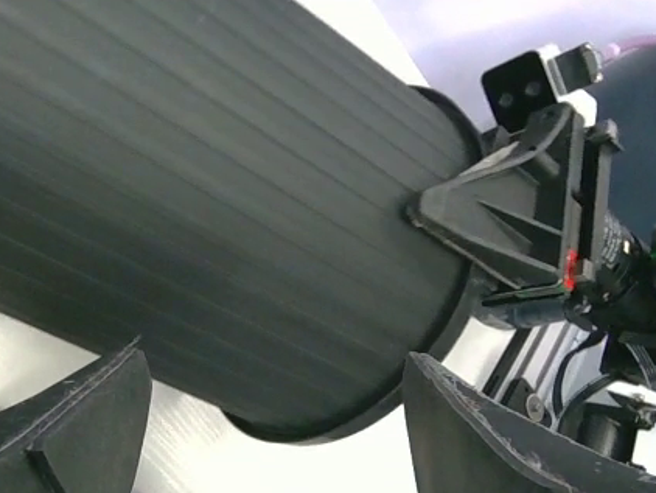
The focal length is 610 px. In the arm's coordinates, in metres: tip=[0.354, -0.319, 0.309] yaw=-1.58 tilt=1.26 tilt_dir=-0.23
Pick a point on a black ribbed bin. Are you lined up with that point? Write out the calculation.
Black ribbed bin: pixel (72, 117)
Where the gripper would land if lowered vertically: (28, 432)
Gap right in the picture ~ -0.043 m, ignoring height (the point only appears right of the landing spot because of the viewpoint)
Gap up in the picture ~ 0.087 m
Picture right, in the arm's axes = (cos(yaw), sin(yaw)) = (cos(-1.58), sin(-1.58)) = (-0.009, -1.000)
Picture up, in the arm's axes = (-sin(yaw), cos(yaw)) = (1.000, -0.009)
Move = gap right * picture right + gap up * picture up = -0.043 * (-0.009, -1.000) + 0.087 * (1.000, -0.009) = (0.087, 0.042) m
Goal = tip + move = (0.354, -0.319) + (0.087, 0.042) = (0.441, -0.277) m
Distance to move = sqrt(0.087**2 + 0.042**2) = 0.097 m
Lined up (within 0.02 m)? 0.097 >= 0.02, so no
